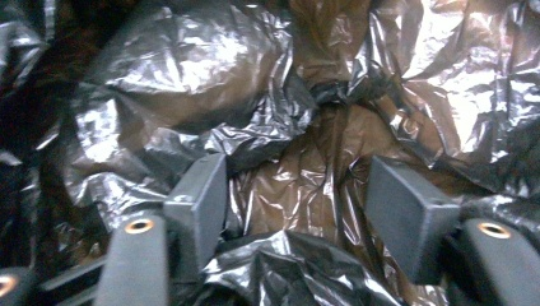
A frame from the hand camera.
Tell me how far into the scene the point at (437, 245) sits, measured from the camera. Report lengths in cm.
I'd say 6.5 centimetres.
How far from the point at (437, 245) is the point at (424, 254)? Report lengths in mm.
That's roughly 4 millimetres.
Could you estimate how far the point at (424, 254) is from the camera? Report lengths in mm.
Maybe 65 millimetres.
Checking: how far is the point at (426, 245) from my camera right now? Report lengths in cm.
6.5 centimetres from the camera.
